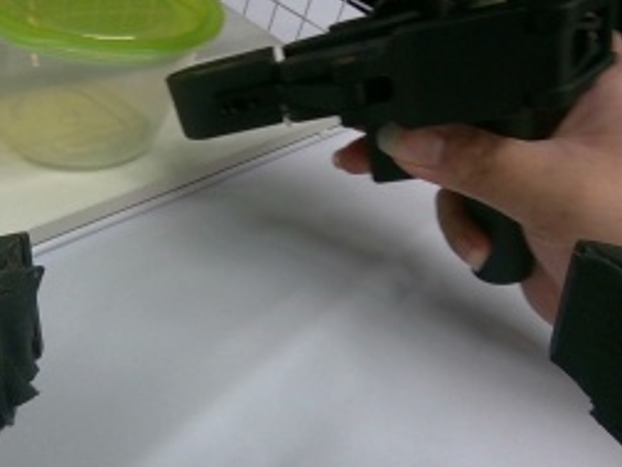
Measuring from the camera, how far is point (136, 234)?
215 millimetres

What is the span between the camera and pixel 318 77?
0.582 feet

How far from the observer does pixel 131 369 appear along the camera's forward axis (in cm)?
17.0

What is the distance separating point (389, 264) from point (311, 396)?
0.09 meters

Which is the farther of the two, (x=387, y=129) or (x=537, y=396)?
(x=537, y=396)

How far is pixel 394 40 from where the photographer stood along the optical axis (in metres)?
0.15

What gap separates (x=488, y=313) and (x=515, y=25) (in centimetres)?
15.1

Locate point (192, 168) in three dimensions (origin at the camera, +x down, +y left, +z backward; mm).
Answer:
(-30, 55, -242)

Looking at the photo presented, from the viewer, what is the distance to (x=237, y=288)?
0.704 feet

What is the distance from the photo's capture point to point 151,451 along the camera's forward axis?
0.503 feet

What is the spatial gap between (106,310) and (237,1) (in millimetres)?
339

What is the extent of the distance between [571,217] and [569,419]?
0.332ft

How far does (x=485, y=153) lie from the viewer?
178mm

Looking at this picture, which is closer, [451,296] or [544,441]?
[544,441]

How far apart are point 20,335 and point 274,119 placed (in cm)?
13.2

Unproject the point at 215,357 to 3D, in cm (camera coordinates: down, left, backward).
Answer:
(4.4, 3.4, -18.6)

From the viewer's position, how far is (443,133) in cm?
18.0

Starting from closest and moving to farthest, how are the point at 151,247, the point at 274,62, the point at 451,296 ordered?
the point at 274,62, the point at 151,247, the point at 451,296

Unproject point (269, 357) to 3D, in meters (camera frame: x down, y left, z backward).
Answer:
(0.046, 0.016, -0.196)

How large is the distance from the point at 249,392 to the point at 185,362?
24 mm

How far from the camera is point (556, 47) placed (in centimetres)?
15.1

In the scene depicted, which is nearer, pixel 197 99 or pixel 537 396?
pixel 197 99

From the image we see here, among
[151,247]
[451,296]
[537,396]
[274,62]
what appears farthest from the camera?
[451,296]
